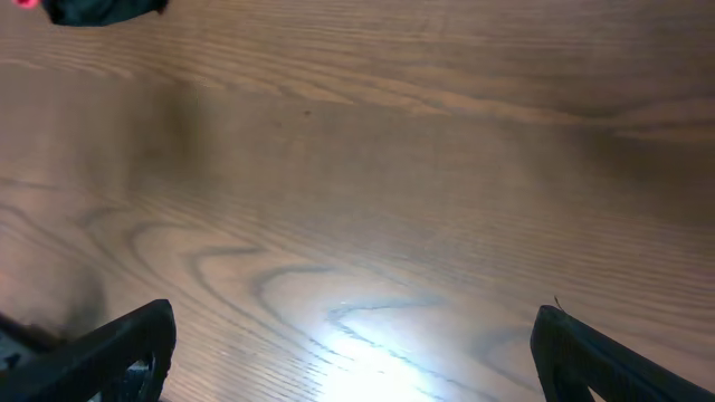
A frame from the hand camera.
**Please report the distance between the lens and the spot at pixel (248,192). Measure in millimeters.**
426 millimeters, roughly.

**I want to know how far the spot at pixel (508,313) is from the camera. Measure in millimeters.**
317 millimeters from the camera.

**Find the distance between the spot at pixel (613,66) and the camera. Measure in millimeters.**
Roughly 323 millimeters.

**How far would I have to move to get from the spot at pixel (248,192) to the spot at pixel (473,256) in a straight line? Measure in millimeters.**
Straight line: 259 millimeters.

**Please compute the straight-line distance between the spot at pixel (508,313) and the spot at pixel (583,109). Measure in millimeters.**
Around 195 millimeters, point to point.

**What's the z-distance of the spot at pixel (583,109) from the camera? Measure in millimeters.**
The depth is 326 millimeters.

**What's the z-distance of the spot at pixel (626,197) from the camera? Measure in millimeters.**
Approximately 303 millimeters.

